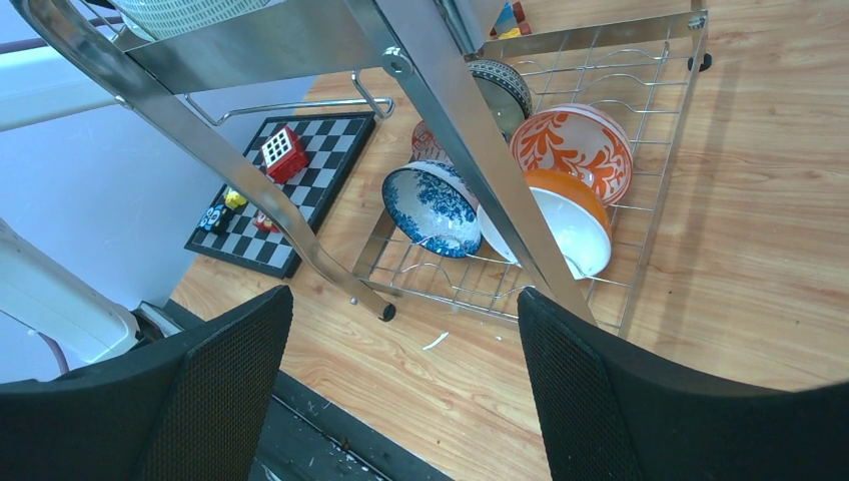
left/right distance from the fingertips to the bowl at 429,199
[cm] It's 1.4 centimeters right.
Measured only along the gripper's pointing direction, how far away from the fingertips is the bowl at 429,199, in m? 0.267 meters ahead.
